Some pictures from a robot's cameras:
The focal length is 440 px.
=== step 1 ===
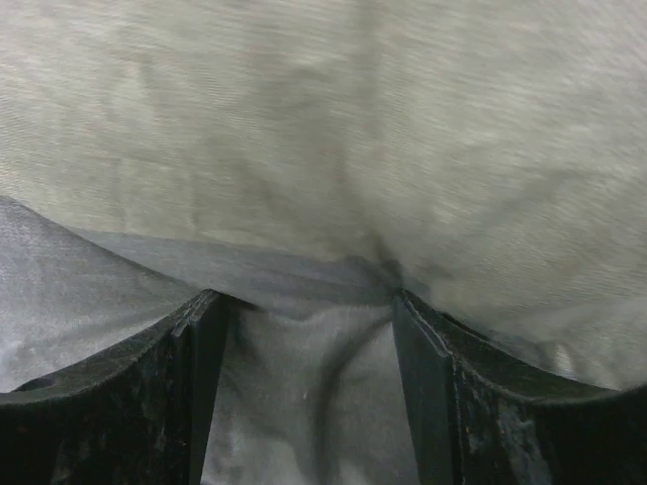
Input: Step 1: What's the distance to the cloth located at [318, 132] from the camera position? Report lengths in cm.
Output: Around 12.0 cm
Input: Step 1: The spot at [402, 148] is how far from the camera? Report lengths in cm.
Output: Around 11.8 cm
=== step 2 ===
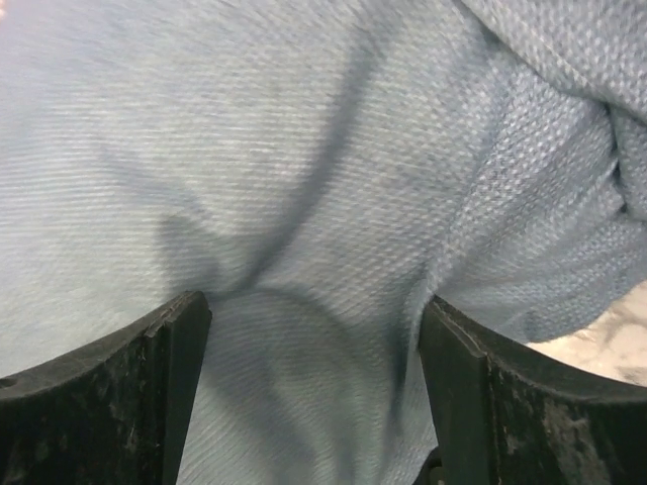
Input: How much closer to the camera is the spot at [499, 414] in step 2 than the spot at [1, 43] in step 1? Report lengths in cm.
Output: 4.1 cm
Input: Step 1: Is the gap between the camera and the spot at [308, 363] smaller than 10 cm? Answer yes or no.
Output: No
